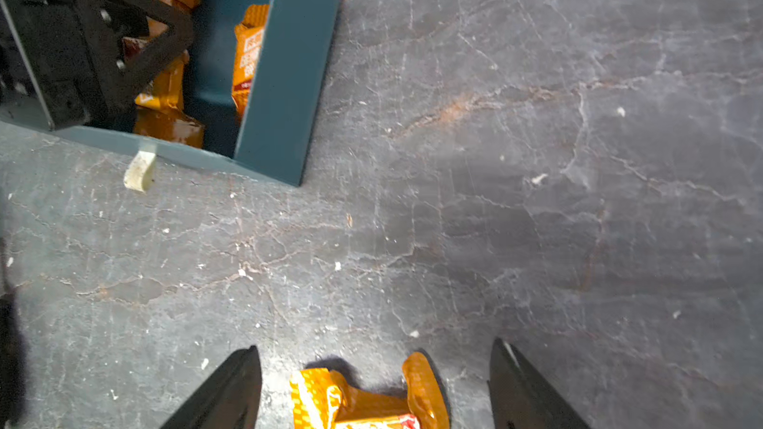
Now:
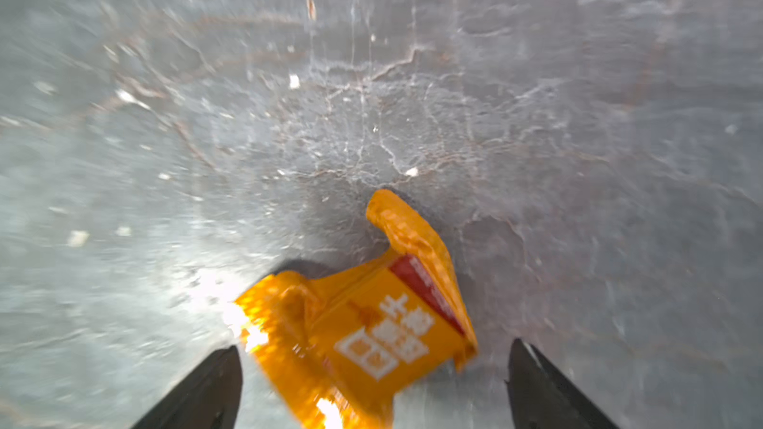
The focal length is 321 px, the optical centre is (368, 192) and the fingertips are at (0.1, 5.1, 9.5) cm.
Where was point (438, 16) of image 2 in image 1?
[429, 224]
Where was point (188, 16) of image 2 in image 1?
[280, 224]
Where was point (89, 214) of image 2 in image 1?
[212, 347]
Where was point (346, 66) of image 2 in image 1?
[370, 256]
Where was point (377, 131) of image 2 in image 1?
[390, 302]
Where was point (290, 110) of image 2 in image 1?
[334, 285]
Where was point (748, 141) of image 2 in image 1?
[695, 325]
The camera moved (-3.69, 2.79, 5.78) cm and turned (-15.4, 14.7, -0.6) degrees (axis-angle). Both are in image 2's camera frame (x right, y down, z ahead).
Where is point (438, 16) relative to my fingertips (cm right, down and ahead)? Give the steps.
Match in image 1: (429, 224)
Lens distortion: small, but non-square pixels can throw off triangulation
Depth by eye ~ 11.5 cm
Right of the camera ~ 2.5 cm
Down from the camera ~ -5.9 cm
Offset = (right, down, depth) - fingertips = (2.5, -5.9, 11.5) - (0.1, 5.1, 9.5) = (2.4, -11.0, 2.0) cm
If I closed now, would that point be between the fingertips? no
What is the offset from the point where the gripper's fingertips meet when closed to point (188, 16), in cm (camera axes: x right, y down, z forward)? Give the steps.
Match in image 1: (280, 224)
Lens distortion: small, but non-square pixels can throw off triangulation
Depth by eye ~ 11.9 cm
Right of the camera ~ -6.7 cm
Down from the camera ~ -6.1 cm
Offset = (right, down, depth) - fingertips = (-6.7, -6.1, 11.9) - (0.1, 5.1, 9.5) = (-6.8, -11.2, 2.4) cm
If I closed now, would that point be between the fingertips? no
